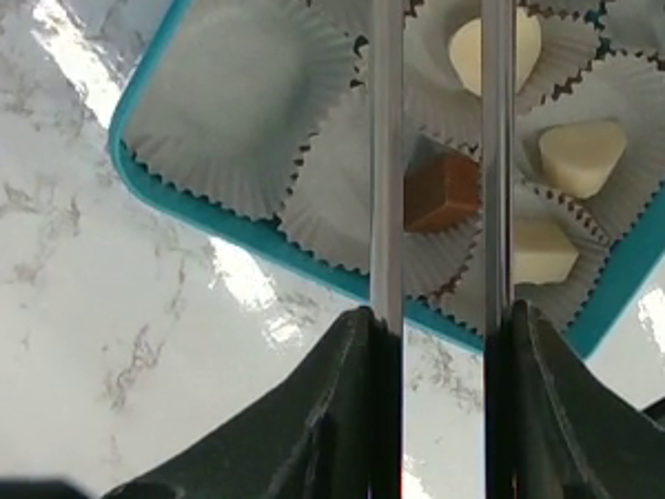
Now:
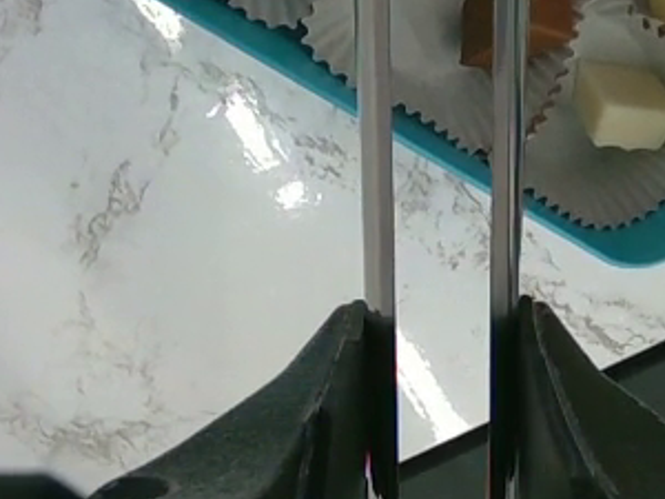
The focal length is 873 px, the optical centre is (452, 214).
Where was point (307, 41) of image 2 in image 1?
[281, 228]
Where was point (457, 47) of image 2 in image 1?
[398, 217]
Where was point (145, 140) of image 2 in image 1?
[160, 309]
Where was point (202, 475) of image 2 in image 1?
on the gripper
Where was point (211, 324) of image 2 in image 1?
hidden
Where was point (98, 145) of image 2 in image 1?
[123, 315]
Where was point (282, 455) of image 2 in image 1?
on the gripper
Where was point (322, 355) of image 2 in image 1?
on the gripper
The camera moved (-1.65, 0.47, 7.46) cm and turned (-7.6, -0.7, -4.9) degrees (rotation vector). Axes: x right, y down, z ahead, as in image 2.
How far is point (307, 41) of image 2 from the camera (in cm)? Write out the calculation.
In image 1: (281, 228)
Lens distortion: small
Corrected for the turn = (281, 228) rotated by (7.6, 0.7, 4.9) degrees = (295, 98)
Shift in y = 98 - 41 = 57 px
Pixels from centre = 98 - 214 = -116 px
Depth = (focal length * move down - pixels from centre * move ahead) / shift = (873 * 0.47 - (-116) * 7.46) / 57 = (410.31 - (-865.36)) / 57 = 1275.67 / 57 = 22.4 cm
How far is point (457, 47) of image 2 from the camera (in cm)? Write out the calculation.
In image 1: (398, 217)
Lens distortion: small
Corrected for the turn = (398, 217) rotated by (7.6, 0.7, 4.9) degrees = (413, 97)
Shift in y = 97 - 47 = 50 px
Pixels from centre = 97 - 214 = -117 px
Depth = (focal length * move down - pixels from centre * move ahead) / shift = (873 * 0.47 - (-117) * 7.46) / 50 = (410.31 - (-872.82)) / 50 = 1283.13 / 50 = 25.7 cm
